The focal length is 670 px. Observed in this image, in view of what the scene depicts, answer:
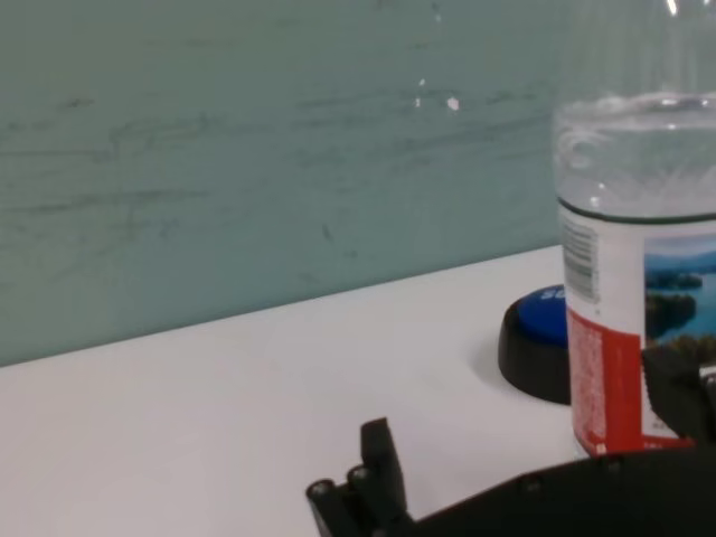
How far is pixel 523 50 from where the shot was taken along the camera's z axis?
484 mm

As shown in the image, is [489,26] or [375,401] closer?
[375,401]

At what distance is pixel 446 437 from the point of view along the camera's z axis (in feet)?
1.045

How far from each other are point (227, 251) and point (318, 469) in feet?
0.707

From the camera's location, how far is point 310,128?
1.526 ft

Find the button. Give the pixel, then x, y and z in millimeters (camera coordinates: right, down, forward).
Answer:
[543, 348], at (86, 33, 328)

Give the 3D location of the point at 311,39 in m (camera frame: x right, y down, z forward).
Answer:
(-0.036, -0.159, 0.446)

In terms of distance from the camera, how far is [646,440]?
0.711 feet

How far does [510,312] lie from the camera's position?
0.359m

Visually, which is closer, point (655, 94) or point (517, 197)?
point (655, 94)

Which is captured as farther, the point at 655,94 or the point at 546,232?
the point at 546,232

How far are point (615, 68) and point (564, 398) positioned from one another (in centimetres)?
17.7

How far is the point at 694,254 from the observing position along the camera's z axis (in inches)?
7.52

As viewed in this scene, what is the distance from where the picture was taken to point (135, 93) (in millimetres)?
431

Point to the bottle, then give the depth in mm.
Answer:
[638, 281], 200 mm

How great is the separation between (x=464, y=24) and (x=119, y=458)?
35.2 cm

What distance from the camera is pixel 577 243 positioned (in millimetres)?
214

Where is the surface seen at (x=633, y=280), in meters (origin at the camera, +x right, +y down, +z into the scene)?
(0.079, 0.000, 0.200)

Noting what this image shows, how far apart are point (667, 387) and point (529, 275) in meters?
0.306
